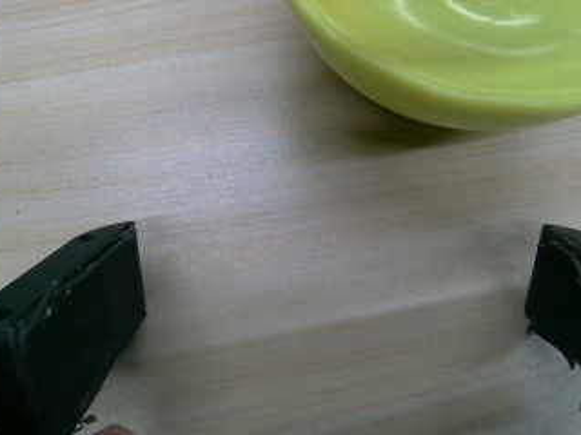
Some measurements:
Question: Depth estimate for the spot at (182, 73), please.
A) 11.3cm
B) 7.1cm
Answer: A

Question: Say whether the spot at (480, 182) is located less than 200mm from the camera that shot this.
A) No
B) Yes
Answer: B

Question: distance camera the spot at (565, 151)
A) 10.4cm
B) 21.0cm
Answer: A

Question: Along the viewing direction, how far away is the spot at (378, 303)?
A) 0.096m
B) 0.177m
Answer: A

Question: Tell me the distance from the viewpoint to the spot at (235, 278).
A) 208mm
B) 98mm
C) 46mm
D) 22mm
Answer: B

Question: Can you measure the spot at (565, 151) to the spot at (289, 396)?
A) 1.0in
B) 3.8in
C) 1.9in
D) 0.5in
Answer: B

